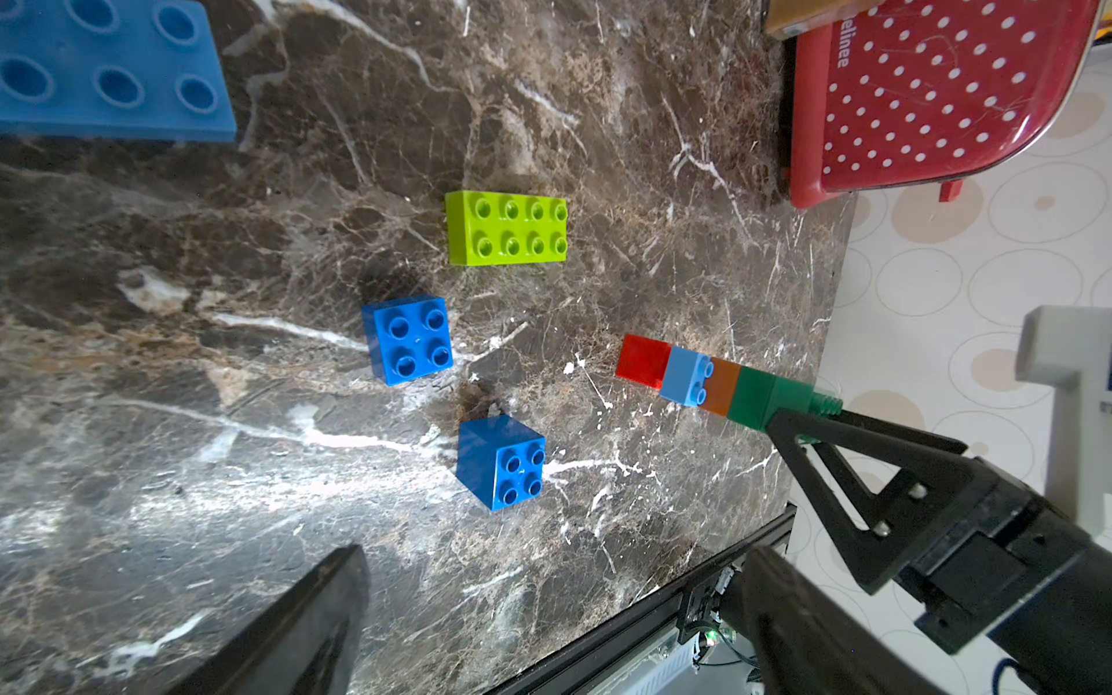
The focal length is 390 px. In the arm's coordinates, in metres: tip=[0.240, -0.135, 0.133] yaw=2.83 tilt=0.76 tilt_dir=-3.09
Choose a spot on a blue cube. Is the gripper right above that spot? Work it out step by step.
Blue cube: pixel (403, 324)
Going straight down, the gripper lands at: (378, 414)
Gap right in the image ~ 0.007 m
Gap up in the image ~ 0.042 m
Image right, in the arm's axes = (cos(yaw), sin(yaw)) = (cos(2.83), sin(2.83)) = (-0.952, 0.307)
Image up, in the arm's axes = (-sin(yaw), cos(yaw)) = (-0.307, -0.952)
Move = gap right * image right + gap up * image up = 0.007 * (-0.952, 0.307) + 0.042 * (-0.307, -0.952) = (-0.020, -0.038) m
Goal = tip + move = (0.240, -0.135) + (-0.020, -0.038) = (0.220, -0.173) m
Distance to move = sqrt((-0.020)**2 + (-0.038)**2) = 0.043 m
Lined up (within 0.02 m)? 0.043 >= 0.02, so no
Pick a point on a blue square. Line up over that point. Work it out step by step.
Blue square: pixel (689, 365)
Going straight down, the gripper lands at: (378, 414)
Gap right in the image ~ 0.162 m
Gap up in the image ~ 0.007 m
Image right, in the arm's axes = (cos(yaw), sin(yaw)) = (cos(2.83), sin(2.83)) = (-0.952, 0.307)
Image up, in the arm's axes = (-sin(yaw), cos(yaw)) = (-0.307, -0.952)
Move = gap right * image right + gap up * image up = 0.162 * (-0.952, 0.307) + 0.007 * (-0.307, -0.952) = (-0.156, 0.043) m
Goal = tip + move = (0.240, -0.135) + (-0.156, 0.043) = (0.084, -0.092) m
Distance to move = sqrt((-0.156)**2 + 0.043**2) = 0.162 m
Lined up to begin with (within 0.02 m)? 0.162 >= 0.02, so no
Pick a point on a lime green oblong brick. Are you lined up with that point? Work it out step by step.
Lime green oblong brick: pixel (504, 227)
Going straight down, the gripper lands at: (378, 414)
Gap right in the image ~ 0.061 m
Gap up in the image ~ 0.082 m
Image right, in the arm's axes = (cos(yaw), sin(yaw)) = (cos(2.83), sin(2.83)) = (-0.952, 0.307)
Image up, in the arm's axes = (-sin(yaw), cos(yaw)) = (-0.307, -0.952)
Move = gap right * image right + gap up * image up = 0.061 * (-0.952, 0.307) + 0.082 * (-0.307, -0.952) = (-0.083, -0.059) m
Goal = tip + move = (0.240, -0.135) + (-0.083, -0.059) = (0.157, -0.194) m
Distance to move = sqrt((-0.083)**2 + (-0.059)**2) = 0.102 m
Lined up (within 0.02 m)? 0.102 >= 0.02, so no
